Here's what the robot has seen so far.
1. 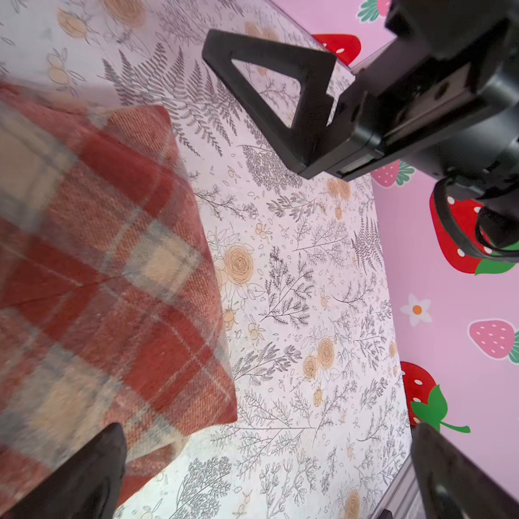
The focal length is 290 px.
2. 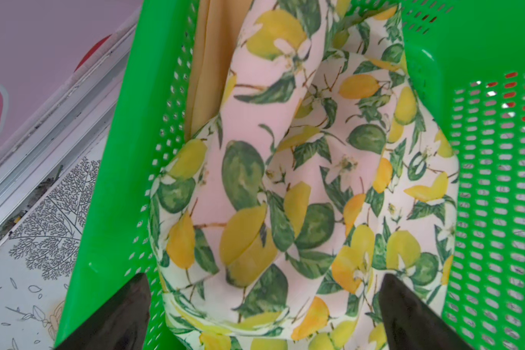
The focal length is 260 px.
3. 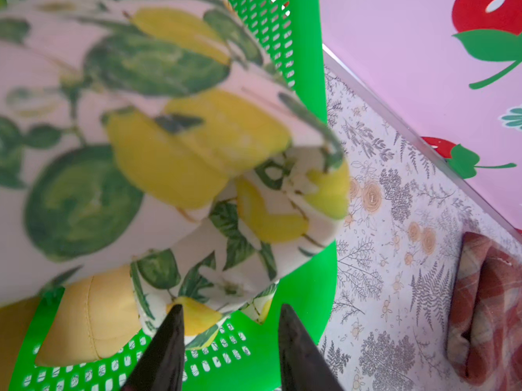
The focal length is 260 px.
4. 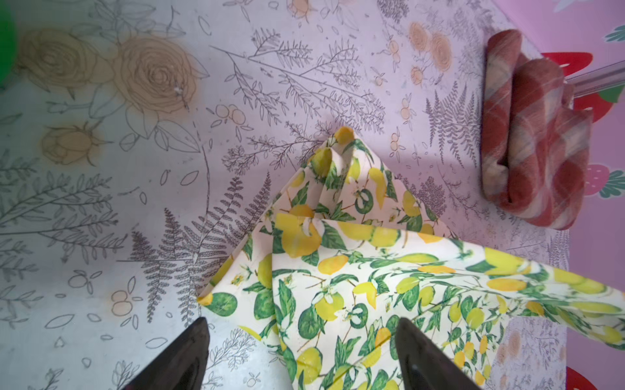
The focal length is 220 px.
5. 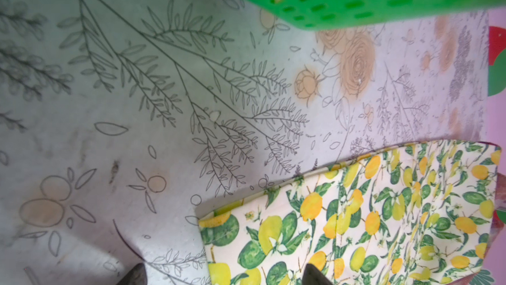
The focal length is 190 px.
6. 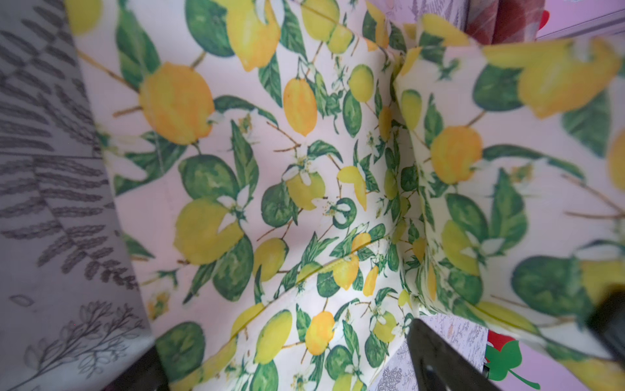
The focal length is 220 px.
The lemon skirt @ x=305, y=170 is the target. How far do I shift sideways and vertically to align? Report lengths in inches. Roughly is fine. 0 to the right, 2 up
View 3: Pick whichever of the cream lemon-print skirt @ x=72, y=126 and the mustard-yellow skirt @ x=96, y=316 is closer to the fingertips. cream lemon-print skirt
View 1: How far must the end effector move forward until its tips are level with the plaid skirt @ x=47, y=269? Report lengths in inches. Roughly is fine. 3
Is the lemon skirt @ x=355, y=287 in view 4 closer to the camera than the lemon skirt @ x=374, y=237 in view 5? Yep
